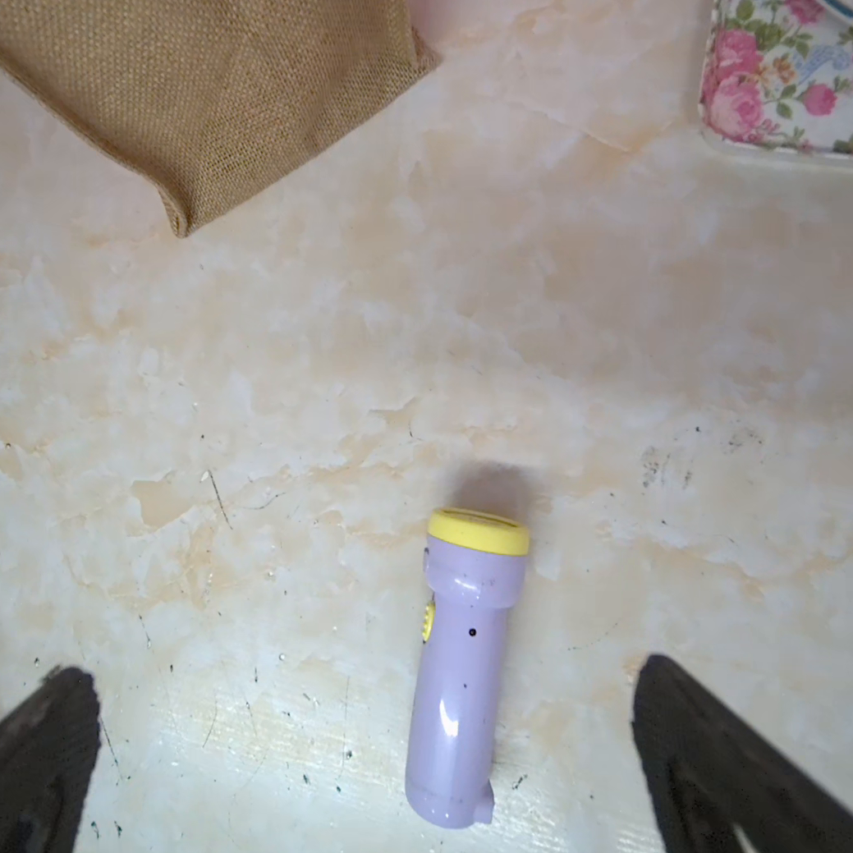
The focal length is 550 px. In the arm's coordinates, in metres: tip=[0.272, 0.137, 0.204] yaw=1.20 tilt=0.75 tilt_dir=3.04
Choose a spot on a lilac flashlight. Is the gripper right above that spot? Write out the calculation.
Lilac flashlight: pixel (475, 559)
Spot straight below the gripper: (454, 598)
Error right in the image ≈ 0.010 m
Error up in the image ≈ 0.016 m
Image right, in the arm's axes = (cos(yaw), sin(yaw)) = (cos(1.20), sin(1.20)) = (0.362, 0.932)
Image up, in the arm's axes = (-sin(yaw), cos(yaw)) = (-0.932, 0.362)
Move = error right × image right + error up × image up = 0.010 × (0.362, 0.932) + 0.016 × (-0.932, 0.362) = (-0.011, 0.015) m
Target = tip + move = (0.272, 0.137) + (-0.011, 0.015) = (0.261, 0.152) m
Length of the move = √((-0.011)² + 0.015²) = 0.019 m
Lined up (within 0.02 m)? 0.019 < 0.02, so yes
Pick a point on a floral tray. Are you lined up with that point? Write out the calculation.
Floral tray: pixel (809, 87)
Spot straight below the gripper: (454, 598)
Error right in the image ≈ 0.183 m
Error up in the image ≈ 0.229 m
Image right, in the arm's axes = (cos(yaw), sin(yaw)) = (cos(1.20), sin(1.20)) = (0.362, 0.932)
Image up, in the arm's axes = (-sin(yaw), cos(yaw)) = (-0.932, 0.362)
Move = error right × image right + error up × image up = 0.183 × (0.362, 0.932) + 0.229 × (-0.932, 0.362) = (-0.147, 0.253) m
Target = tip + move = (0.272, 0.137) + (-0.147, 0.253) = (0.125, 0.390) m
Length of the move = √((-0.147)² + 0.253²) = 0.293 m
Lined up (within 0.02 m)? 0.293 ≥ 0.02, so no
